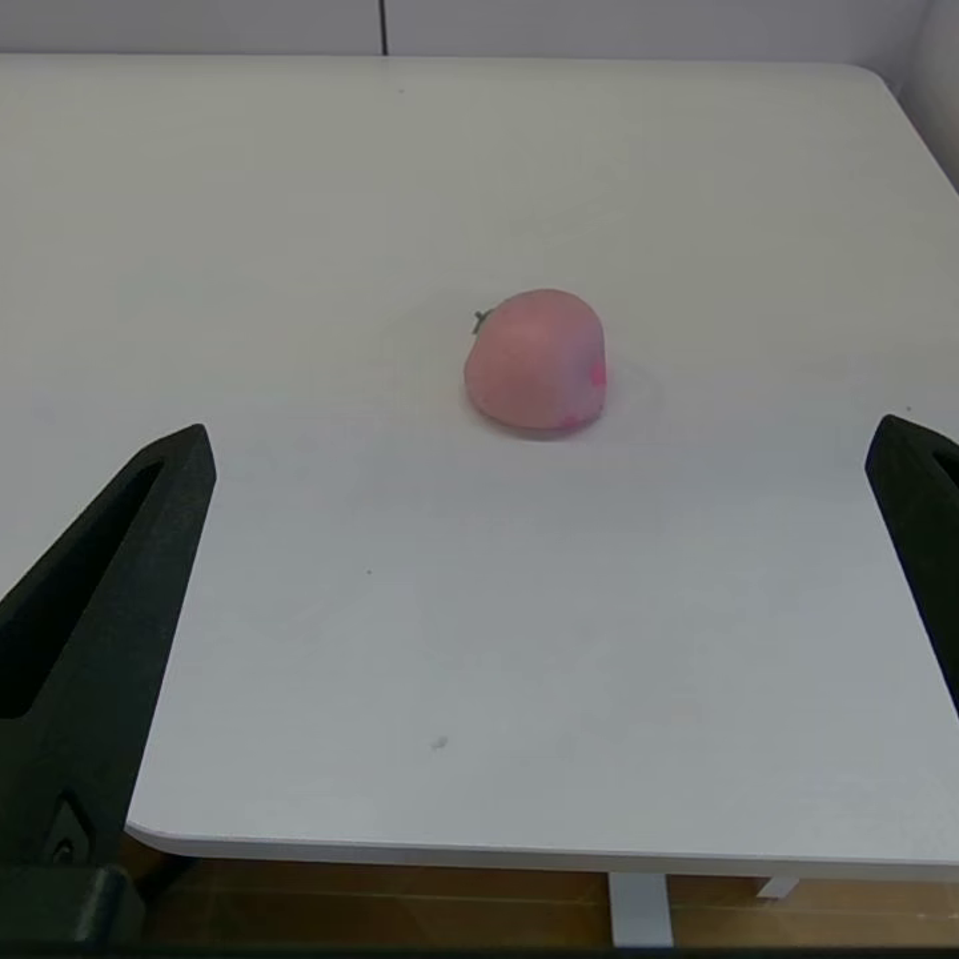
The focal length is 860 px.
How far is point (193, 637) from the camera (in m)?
0.301
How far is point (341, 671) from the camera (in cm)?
29.0
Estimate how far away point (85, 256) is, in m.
0.466
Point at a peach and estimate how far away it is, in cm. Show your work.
Location: (537, 360)
Endpoints: (535, 289), (535, 436)
Size in pixels = 436 - 289 = 147 px
Real size ≈ 6.0 cm
Depth = focal length * real size / size in pixels = 860 * 6.0 / 147 = 35.1 cm
